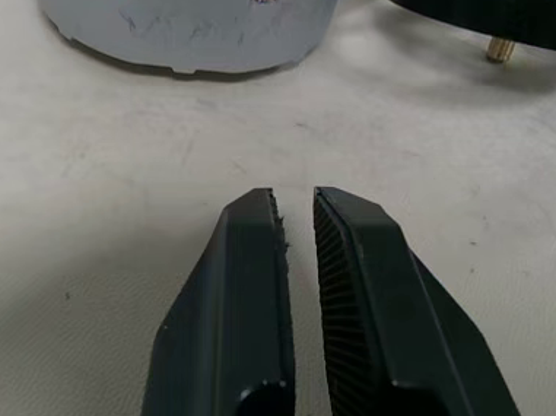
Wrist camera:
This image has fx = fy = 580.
Input: Compute the depth of the spot at (x=403, y=273) in camera coordinates. Round it. Spell it out.
Output: Three inches
Input: Report the depth value at the point at (x=527, y=5). Round it. Spell it out.
Output: Six inches
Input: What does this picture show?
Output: It shows a dark two-fingered gripper over a pale surface, with a scuffed grey object and a black object with a brass-coloured post partly in view at the top.
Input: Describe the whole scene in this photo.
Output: Two dark gripper fingers reach up from the bottom of the view over a pale, slightly marked surface, with a narrow gap between them. At the top left is part of a scuffed grey object with a curved edge, and at the top right is part of a black rounded object with a small brass-coloured post beneath it. Both objects are cut off by the top of the photo.
Input: Estimate the true distance between the spot at (x=127, y=225) and the spot at (x=445, y=97). Round it. Spell it out.
Output: Four inches
